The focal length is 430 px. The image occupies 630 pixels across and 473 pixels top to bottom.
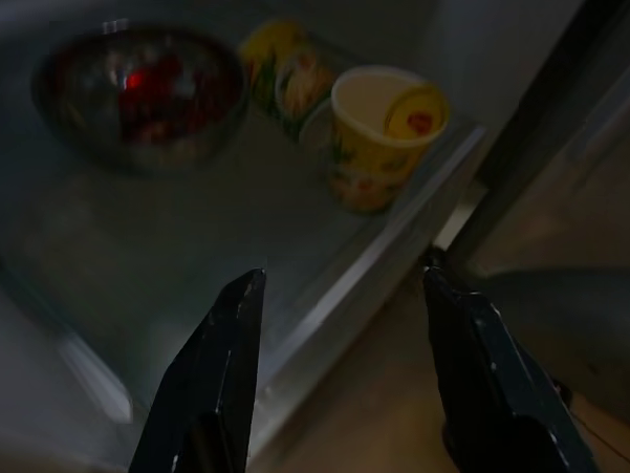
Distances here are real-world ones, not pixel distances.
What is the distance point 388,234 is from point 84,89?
0.273 m

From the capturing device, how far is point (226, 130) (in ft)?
1.103

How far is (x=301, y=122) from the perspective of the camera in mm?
361

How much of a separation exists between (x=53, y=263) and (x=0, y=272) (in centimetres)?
3.3

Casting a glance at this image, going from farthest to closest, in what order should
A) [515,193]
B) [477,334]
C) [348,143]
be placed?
[515,193] > [348,143] > [477,334]

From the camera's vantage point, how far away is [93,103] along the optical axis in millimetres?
343

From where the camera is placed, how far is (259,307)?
0.103 metres

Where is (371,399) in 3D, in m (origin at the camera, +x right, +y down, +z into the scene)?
(0.079, 0.228, 0.596)

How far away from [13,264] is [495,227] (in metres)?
0.500

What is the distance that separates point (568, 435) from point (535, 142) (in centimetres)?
44.6

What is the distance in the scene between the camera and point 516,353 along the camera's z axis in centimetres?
7.2

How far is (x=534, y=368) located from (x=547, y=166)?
42.6cm

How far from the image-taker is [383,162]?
302 millimetres

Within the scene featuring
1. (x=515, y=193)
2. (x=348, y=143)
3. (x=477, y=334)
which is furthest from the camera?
(x=515, y=193)

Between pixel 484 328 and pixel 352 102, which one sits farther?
pixel 352 102

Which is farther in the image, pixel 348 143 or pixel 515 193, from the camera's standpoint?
pixel 515 193

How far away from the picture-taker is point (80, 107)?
0.335 meters

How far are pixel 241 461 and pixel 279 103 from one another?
32.5cm

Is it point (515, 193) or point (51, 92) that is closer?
point (51, 92)

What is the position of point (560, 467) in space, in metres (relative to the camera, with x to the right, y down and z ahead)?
(0.034, 0.032, 0.058)

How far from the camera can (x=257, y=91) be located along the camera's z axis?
37.6 cm

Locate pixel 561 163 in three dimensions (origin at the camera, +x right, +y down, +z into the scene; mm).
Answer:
(246, -73, 420)

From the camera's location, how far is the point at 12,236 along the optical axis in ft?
1.071
